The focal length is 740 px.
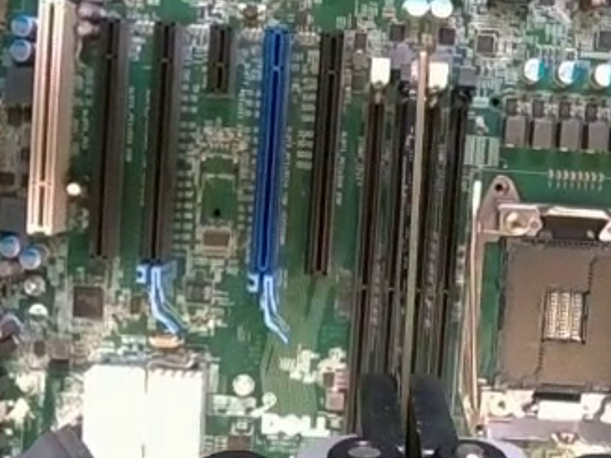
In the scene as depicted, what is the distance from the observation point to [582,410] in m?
0.281

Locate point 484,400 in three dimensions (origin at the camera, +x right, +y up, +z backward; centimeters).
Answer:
(6.9, -6.6, -28.2)

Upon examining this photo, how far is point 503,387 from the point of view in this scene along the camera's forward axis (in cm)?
28.2

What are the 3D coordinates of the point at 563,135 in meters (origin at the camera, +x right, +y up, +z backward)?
(0.096, 0.035, -0.268)

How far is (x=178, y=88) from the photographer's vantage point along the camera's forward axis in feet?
0.894

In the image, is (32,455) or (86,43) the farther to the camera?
(86,43)

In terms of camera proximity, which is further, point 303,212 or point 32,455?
point 303,212

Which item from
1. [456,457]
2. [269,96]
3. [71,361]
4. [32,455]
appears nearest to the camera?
[456,457]

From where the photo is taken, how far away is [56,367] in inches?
11.39

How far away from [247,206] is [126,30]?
0.079 meters

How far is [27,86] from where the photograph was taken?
0.274 meters

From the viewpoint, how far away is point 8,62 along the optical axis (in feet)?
0.909

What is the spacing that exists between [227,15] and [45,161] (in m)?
0.085

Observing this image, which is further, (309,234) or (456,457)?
(309,234)

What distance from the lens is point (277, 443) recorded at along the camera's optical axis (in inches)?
11.36

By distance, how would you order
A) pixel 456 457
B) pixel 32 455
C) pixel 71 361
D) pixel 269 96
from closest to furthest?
pixel 456 457, pixel 32 455, pixel 269 96, pixel 71 361

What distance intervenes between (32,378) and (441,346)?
157 mm

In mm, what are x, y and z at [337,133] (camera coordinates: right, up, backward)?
(12, 36, -272)

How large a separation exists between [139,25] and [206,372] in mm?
134

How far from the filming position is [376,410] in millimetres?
133

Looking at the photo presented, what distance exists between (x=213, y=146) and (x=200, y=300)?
0.058 meters

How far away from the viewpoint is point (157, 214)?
0.903ft

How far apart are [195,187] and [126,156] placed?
0.094 feet
